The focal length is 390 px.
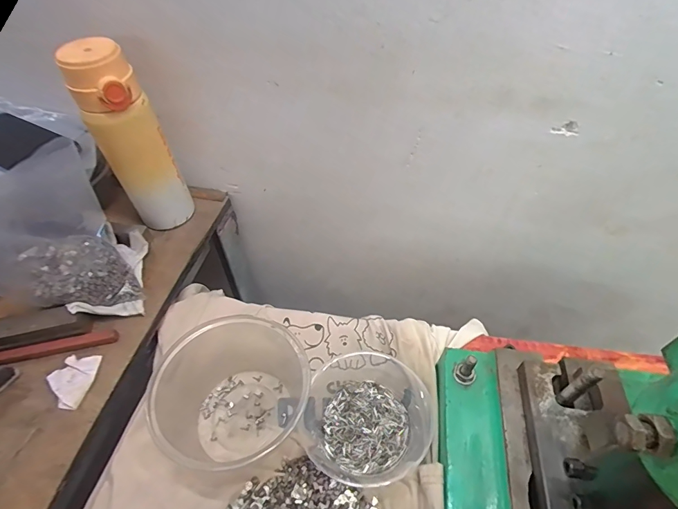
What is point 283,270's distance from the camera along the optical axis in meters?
0.69

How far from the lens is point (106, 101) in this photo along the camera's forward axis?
372 millimetres

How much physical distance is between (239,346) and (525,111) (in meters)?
0.39

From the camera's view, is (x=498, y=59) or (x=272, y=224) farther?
(x=272, y=224)

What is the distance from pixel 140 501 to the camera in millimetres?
358

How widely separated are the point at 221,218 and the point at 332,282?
0.24m

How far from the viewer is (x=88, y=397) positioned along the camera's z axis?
1.269 ft

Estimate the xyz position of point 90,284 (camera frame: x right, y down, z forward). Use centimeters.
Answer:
(-26.3, 3.2, 41.4)

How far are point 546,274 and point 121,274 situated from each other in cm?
56.9

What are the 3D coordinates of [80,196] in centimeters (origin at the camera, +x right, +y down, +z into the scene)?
(-29.3, -6.5, 44.4)

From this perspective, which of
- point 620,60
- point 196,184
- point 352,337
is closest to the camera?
point 620,60

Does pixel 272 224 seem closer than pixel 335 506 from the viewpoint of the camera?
No

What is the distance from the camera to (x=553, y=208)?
474 millimetres

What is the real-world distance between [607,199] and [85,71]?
54.3 centimetres

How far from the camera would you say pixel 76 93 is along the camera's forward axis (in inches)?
15.05

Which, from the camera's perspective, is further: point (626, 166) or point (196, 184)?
point (196, 184)

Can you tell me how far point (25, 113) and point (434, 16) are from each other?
0.52 meters

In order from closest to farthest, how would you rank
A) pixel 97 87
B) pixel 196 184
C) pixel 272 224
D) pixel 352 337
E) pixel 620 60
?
pixel 620 60, pixel 97 87, pixel 352 337, pixel 196 184, pixel 272 224

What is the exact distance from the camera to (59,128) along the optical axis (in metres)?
0.53

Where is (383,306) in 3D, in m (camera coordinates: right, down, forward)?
(0.082, 0.095, 0.722)

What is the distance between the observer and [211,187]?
584 mm

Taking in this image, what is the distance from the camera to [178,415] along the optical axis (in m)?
0.40

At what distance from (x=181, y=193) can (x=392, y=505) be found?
43.0 cm
